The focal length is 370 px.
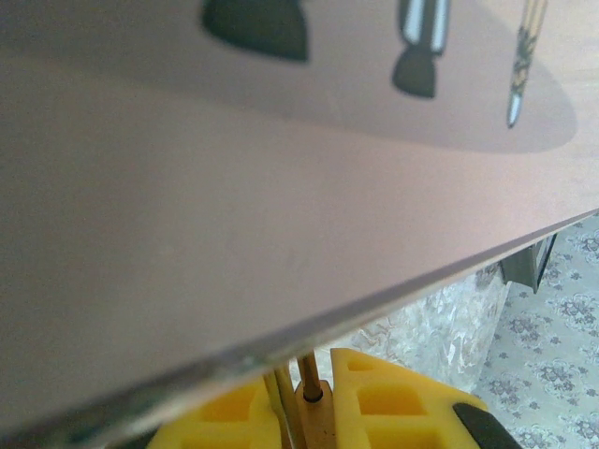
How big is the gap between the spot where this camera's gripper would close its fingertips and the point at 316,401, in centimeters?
1.3

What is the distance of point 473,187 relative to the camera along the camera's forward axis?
6.99 inches

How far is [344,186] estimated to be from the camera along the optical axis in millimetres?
125

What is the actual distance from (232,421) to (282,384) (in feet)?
0.049

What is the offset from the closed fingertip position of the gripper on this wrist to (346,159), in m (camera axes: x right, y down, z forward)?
(0.015, -0.057, 0.034)

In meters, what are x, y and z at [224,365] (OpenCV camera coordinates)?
(-0.015, 0.029, 0.076)

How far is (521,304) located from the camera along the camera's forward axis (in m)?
0.625

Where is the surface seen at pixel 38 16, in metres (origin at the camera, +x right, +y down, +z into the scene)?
(-0.051, -0.041, 0.072)

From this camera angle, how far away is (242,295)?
0.085 metres

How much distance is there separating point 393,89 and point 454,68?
0.048 metres

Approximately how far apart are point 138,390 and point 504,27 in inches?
9.24

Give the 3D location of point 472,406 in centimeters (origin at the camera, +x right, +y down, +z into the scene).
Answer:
(2.9, 3.0, 6.0)

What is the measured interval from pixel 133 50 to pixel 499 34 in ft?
0.626

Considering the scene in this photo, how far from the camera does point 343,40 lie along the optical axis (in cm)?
12.6

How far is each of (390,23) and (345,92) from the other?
0.039 m

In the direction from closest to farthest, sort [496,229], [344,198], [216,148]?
[216,148]
[344,198]
[496,229]

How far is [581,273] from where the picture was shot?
1.950 ft

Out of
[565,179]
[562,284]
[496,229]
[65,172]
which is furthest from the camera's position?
[562,284]

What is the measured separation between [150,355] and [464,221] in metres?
0.149

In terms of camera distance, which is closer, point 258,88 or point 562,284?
point 258,88

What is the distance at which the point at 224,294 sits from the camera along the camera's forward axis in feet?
0.269

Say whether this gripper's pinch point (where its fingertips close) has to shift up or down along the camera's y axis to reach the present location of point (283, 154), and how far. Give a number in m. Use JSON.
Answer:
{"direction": "up", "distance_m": 0.055}

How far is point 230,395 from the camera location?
7.1 centimetres

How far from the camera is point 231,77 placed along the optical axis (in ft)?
0.330

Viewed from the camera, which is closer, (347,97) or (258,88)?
(258,88)

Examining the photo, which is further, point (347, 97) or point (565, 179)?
point (565, 179)

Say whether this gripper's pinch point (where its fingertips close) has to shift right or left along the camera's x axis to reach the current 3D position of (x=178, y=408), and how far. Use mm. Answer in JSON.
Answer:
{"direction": "left", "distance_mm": 23}
